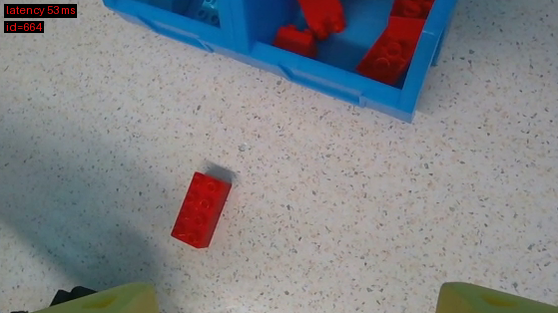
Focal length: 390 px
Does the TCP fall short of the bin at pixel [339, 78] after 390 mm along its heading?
no
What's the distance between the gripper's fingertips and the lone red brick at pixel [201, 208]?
The straight-line distance between the gripper tips and the lone red brick at pixel [201, 208] is 272 mm.
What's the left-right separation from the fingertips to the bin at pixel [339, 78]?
To be in line with the bin at pixel [339, 78], the fingertips should slide 35 mm to the right.
